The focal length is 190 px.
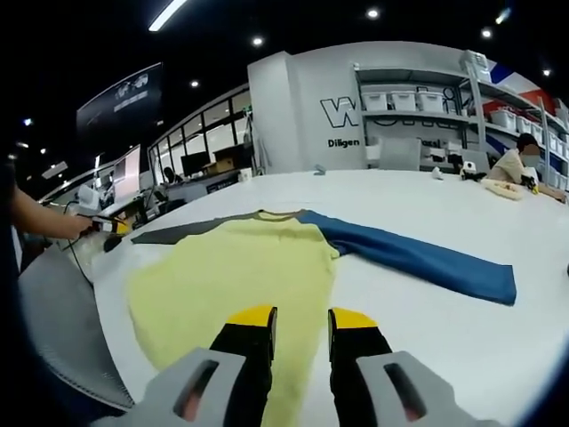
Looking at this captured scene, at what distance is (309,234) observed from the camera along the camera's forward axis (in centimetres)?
32.9

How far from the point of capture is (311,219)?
40.3cm

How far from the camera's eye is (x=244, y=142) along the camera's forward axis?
2712 millimetres

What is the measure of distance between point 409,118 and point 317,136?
1.403 m

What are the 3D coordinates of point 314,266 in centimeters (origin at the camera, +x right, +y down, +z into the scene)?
(2.6, 6.0, 25.7)

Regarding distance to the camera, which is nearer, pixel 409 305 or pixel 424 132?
pixel 409 305

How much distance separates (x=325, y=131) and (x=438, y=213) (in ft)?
8.475

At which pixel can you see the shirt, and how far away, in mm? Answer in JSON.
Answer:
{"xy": [240, 276], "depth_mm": 258}

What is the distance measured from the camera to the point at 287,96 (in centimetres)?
229.0

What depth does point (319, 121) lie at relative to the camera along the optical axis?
251.8cm

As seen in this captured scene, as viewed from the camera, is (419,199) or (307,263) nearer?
(307,263)

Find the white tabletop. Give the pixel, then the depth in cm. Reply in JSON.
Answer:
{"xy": [427, 320], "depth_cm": 13.8}

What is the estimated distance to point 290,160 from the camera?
2704 millimetres

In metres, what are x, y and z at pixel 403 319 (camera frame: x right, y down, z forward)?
(0.109, 0.098, 0.150)

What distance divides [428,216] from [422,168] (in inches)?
69.48

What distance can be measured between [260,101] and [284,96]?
44.1 cm

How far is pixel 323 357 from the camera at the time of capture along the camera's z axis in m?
0.133

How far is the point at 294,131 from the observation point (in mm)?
2485
